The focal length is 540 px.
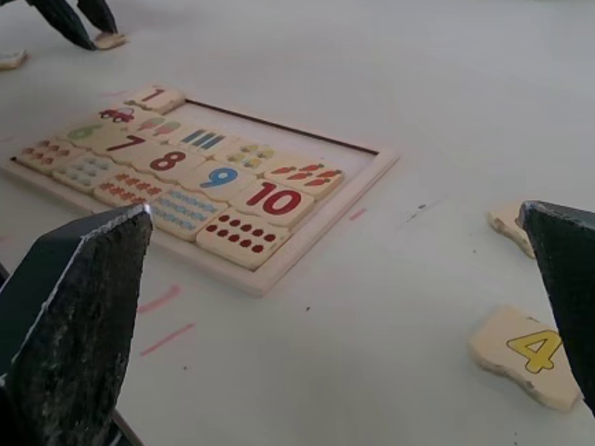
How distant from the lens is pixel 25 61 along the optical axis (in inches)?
17.73

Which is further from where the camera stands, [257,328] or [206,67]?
[206,67]

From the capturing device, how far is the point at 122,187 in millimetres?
277

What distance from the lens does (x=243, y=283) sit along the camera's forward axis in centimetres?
22.0

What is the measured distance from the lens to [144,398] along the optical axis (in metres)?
0.181

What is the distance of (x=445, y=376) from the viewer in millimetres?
183

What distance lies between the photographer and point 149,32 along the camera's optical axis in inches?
19.39

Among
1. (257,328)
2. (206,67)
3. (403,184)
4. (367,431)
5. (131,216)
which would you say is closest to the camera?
(131,216)

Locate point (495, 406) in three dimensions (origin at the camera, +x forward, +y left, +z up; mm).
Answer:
(173, -62, -58)

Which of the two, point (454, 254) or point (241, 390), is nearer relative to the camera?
point (241, 390)

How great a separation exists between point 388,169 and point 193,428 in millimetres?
167

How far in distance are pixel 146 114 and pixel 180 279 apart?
15.7cm

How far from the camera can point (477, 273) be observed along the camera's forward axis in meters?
0.221

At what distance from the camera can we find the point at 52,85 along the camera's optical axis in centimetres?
40.2

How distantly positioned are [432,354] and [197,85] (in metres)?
0.273

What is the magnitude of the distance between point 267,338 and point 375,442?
0.177 ft

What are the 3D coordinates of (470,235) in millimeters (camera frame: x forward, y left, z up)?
(240, -76, -5)

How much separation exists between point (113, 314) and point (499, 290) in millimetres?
170

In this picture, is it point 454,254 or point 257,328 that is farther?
point 454,254

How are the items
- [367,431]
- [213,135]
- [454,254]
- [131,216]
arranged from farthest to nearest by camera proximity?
[213,135], [454,254], [367,431], [131,216]

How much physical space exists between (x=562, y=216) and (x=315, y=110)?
26.7cm

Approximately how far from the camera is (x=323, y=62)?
0.406 metres

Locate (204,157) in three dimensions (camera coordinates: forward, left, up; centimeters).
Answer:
(29.7, 5.3, 3.7)
